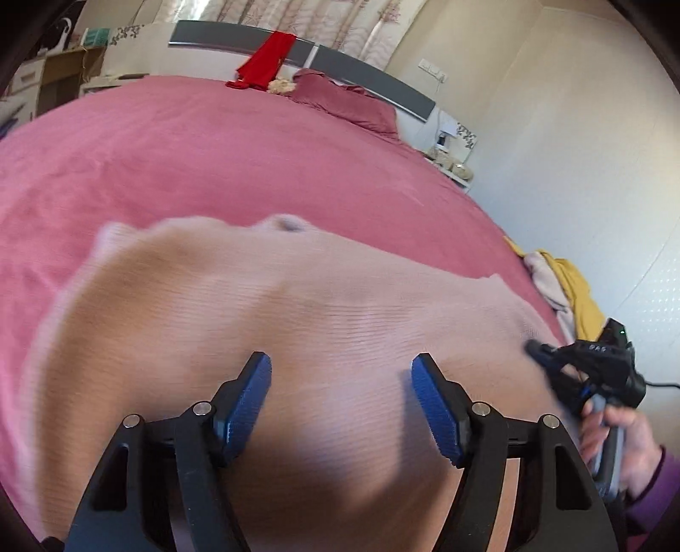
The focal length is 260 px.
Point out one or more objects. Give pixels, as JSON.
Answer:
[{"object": "pink knit sweater", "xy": [298, 323]}]

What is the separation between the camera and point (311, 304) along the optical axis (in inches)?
5.66
